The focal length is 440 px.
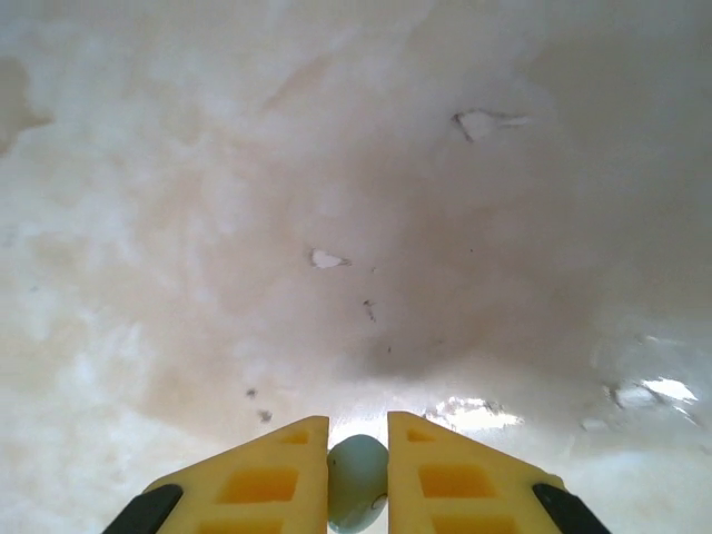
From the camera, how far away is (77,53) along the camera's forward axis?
135 millimetres

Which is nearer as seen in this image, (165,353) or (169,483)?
(169,483)

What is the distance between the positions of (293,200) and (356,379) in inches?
2.10

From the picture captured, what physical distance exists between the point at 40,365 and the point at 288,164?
0.441 feet

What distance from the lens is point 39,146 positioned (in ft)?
0.484

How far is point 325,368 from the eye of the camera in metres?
0.127

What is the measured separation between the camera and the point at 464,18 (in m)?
0.098

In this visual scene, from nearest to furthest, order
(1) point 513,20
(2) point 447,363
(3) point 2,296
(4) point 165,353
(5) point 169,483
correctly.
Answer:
(5) point 169,483, (1) point 513,20, (2) point 447,363, (4) point 165,353, (3) point 2,296

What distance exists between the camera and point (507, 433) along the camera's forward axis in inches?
4.44

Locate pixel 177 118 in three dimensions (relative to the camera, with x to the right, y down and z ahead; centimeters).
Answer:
(-5.2, -4.5, 12.7)

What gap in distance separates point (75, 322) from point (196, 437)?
62 mm

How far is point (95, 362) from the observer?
15.9cm

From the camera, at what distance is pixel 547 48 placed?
9.3 centimetres

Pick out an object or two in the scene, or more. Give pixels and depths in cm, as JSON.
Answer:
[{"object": "light blue earbud", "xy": [356, 481], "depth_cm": 8.3}]

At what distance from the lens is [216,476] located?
6.7cm

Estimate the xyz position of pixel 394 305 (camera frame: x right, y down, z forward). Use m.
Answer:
(0.010, 0.009, 0.116)

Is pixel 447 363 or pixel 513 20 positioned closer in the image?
pixel 513 20

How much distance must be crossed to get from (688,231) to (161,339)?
14.9 centimetres
